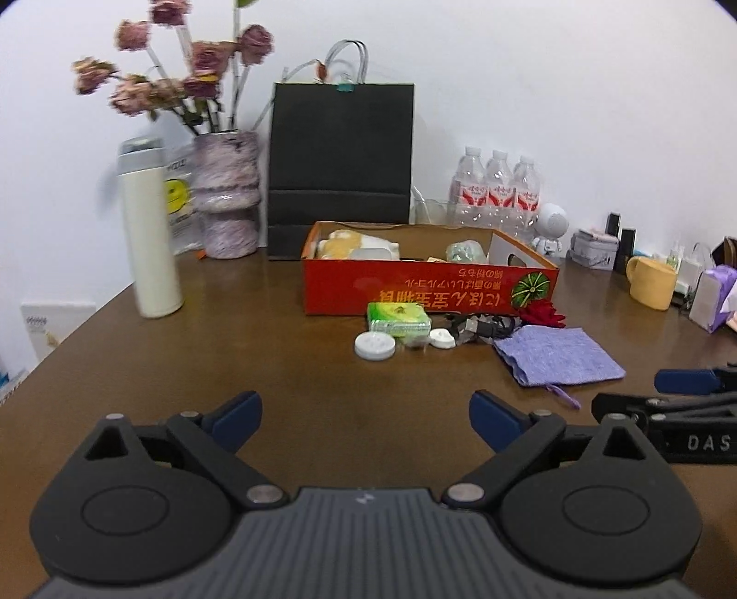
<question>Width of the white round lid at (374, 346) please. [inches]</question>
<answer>Around 1.6 inches.</answer>
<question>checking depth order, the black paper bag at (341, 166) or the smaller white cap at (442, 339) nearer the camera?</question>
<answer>The smaller white cap.</answer>
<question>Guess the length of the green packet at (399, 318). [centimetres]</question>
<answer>Around 6.8 centimetres.</answer>
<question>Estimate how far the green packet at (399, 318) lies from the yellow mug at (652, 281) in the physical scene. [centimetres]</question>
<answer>Around 50.8 centimetres.</answer>
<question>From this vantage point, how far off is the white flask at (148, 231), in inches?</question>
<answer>Around 13.6 inches.</answer>
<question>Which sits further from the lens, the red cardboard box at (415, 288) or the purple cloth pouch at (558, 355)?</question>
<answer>The red cardboard box.</answer>
